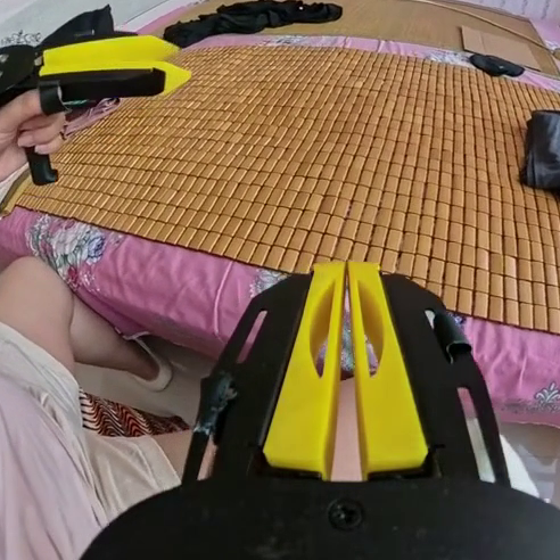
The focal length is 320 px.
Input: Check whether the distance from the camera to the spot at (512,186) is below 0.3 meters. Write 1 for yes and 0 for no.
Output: 0
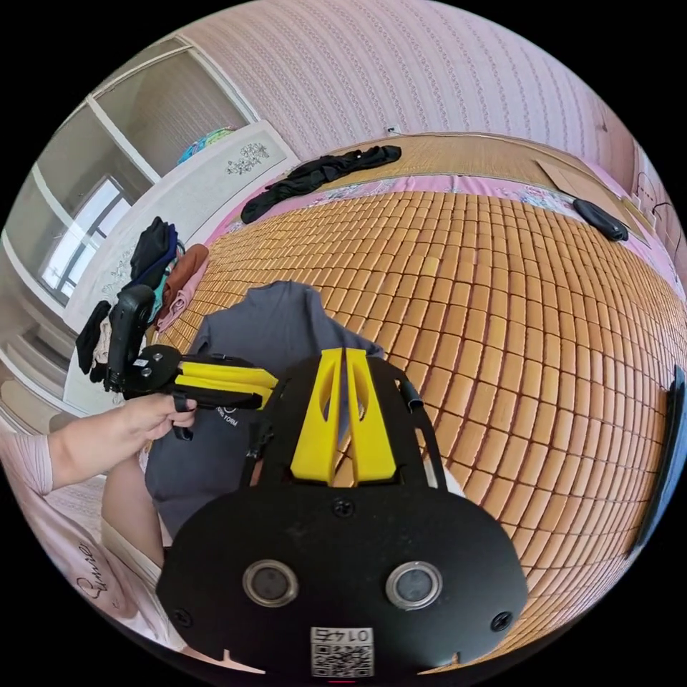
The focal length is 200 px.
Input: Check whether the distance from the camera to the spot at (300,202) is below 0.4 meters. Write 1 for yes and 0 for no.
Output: 0
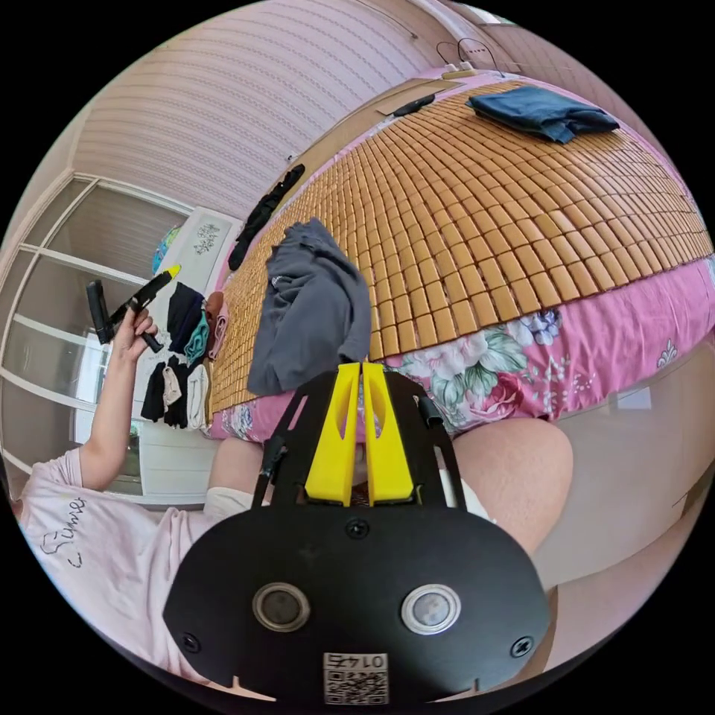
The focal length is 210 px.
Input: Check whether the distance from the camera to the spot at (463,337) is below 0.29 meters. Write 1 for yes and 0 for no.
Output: 1
